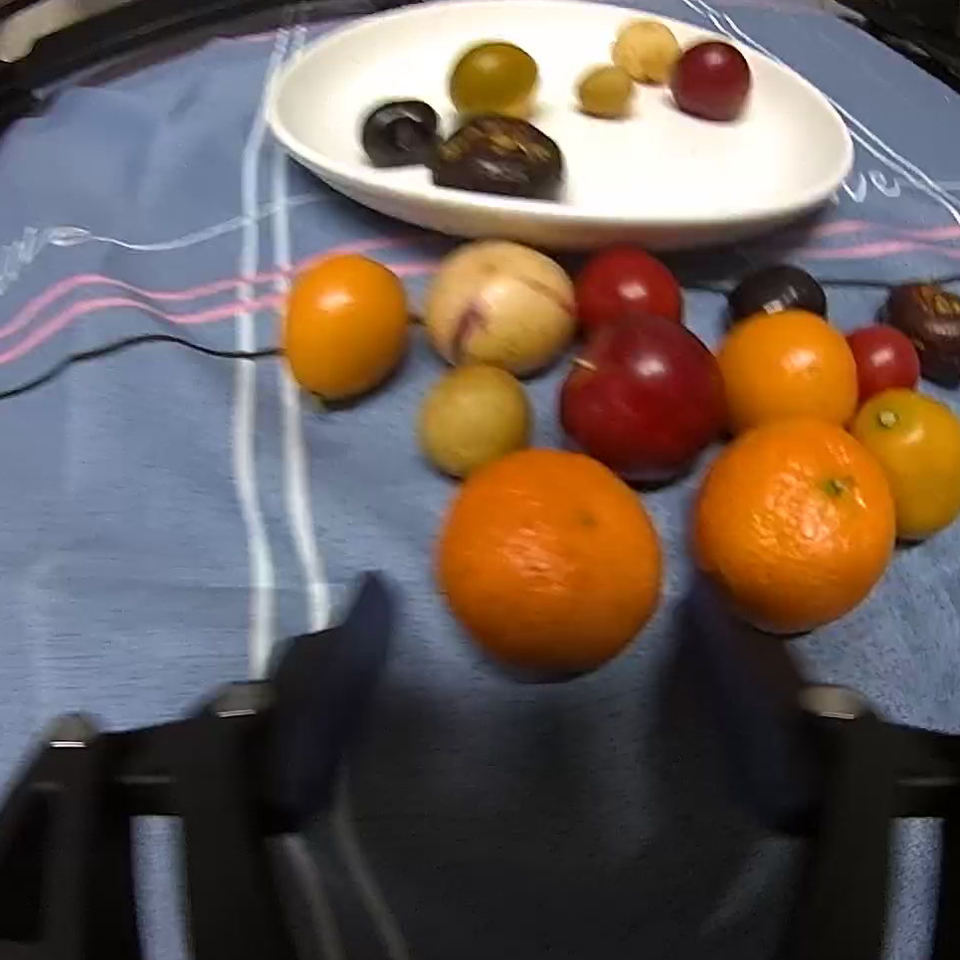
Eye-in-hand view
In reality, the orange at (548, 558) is 43 millimeters wide.
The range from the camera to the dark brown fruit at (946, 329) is 166 millimeters.
